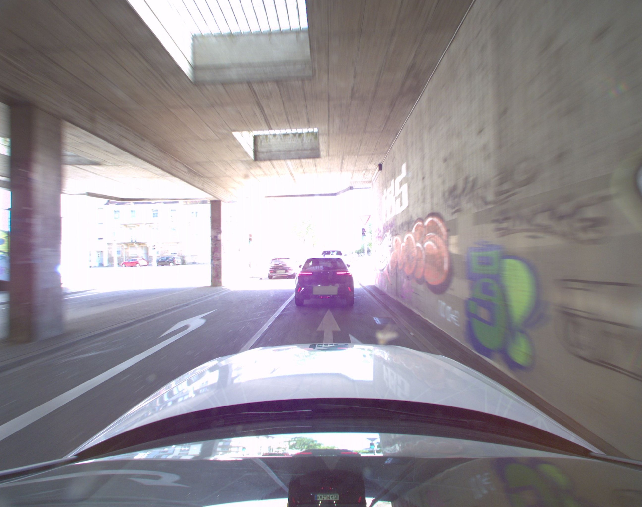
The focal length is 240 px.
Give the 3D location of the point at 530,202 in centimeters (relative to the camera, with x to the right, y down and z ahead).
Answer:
(209, -50, 245)

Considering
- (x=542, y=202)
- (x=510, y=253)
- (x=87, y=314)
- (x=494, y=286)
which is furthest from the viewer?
(x=87, y=314)

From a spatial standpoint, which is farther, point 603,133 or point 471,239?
point 471,239

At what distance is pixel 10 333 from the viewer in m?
4.88

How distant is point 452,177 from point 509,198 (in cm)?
141

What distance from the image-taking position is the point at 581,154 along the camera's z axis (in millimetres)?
1949

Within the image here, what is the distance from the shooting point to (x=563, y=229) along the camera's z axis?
2.09 meters

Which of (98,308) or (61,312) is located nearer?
(61,312)

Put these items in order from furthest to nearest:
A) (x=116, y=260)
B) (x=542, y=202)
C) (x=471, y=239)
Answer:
(x=116, y=260), (x=471, y=239), (x=542, y=202)

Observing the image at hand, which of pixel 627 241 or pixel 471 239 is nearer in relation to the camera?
pixel 627 241

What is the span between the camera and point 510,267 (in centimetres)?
273

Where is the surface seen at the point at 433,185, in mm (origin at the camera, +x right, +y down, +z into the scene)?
(2116, -1285, 4722)

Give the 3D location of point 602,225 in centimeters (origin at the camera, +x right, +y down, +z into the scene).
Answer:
(208, -20, 180)

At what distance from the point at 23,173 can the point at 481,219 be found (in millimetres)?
7403

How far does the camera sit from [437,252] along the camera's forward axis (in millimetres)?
4613

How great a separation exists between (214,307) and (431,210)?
6274 mm

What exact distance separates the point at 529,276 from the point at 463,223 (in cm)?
138

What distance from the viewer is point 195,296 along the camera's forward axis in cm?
838

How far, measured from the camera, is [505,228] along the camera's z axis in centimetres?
280

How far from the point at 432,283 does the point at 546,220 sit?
9.06 feet

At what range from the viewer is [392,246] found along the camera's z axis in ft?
25.7

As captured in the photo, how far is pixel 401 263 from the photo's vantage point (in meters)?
6.86

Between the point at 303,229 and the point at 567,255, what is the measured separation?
49.4 m
